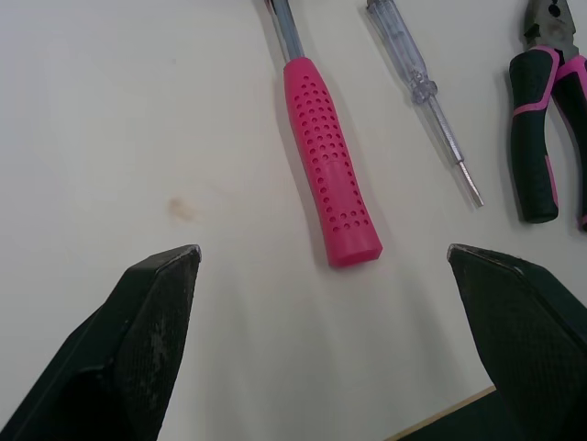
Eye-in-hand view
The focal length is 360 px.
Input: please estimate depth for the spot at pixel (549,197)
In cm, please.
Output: around 16.7 cm
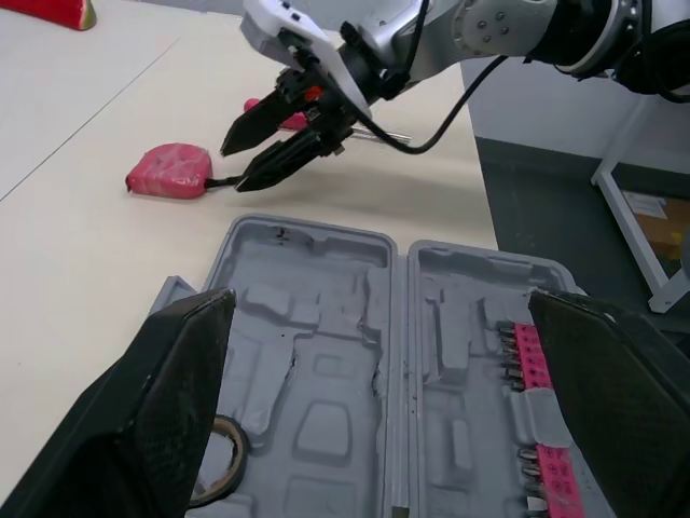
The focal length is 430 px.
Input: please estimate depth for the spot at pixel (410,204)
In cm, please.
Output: around 37.2 cm
